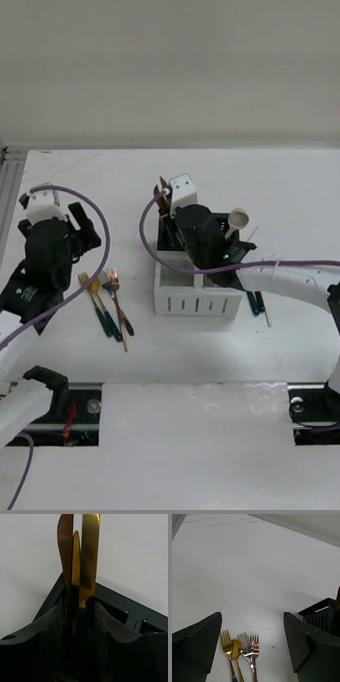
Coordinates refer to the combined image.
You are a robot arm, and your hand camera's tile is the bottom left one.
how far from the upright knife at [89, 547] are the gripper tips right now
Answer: 57 mm.
